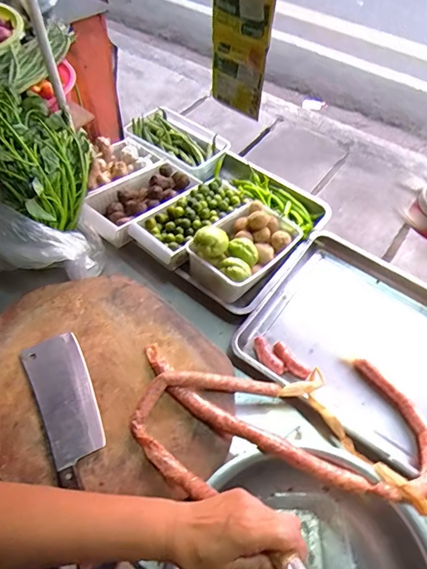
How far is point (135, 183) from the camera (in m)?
0.889
